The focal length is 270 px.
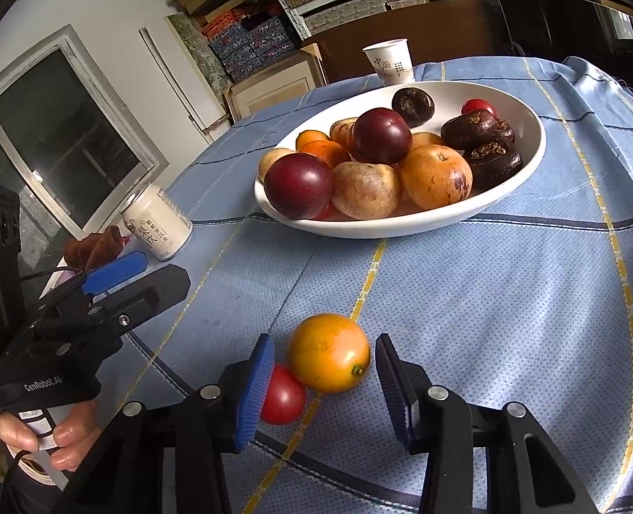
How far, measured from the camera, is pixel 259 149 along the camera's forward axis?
42.4 centimetres

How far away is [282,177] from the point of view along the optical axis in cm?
14.7

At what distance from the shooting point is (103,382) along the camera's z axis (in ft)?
0.717

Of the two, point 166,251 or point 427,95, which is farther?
point 166,251

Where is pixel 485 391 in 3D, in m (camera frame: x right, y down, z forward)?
(0.073, 0.058, 0.091)

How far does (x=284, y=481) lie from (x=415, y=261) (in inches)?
5.53

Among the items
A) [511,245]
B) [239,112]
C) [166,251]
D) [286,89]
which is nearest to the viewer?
[511,245]

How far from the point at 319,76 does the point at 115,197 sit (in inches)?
46.09

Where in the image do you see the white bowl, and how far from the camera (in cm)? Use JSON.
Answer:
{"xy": [530, 159], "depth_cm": 11.6}

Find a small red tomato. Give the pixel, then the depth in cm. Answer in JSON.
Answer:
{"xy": [285, 398], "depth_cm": 10.7}

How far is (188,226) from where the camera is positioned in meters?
0.320

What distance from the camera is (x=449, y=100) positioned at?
23.9cm

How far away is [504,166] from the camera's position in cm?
12.7

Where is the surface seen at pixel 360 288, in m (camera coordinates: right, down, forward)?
(0.026, 0.019, 0.159)

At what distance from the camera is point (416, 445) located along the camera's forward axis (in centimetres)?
6.0

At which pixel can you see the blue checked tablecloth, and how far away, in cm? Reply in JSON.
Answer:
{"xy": [502, 306], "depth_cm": 11.2}

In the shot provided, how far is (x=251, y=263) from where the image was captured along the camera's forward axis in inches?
8.68

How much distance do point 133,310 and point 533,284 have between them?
190mm

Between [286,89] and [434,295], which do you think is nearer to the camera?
[434,295]

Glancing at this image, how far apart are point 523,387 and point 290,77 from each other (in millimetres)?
1448
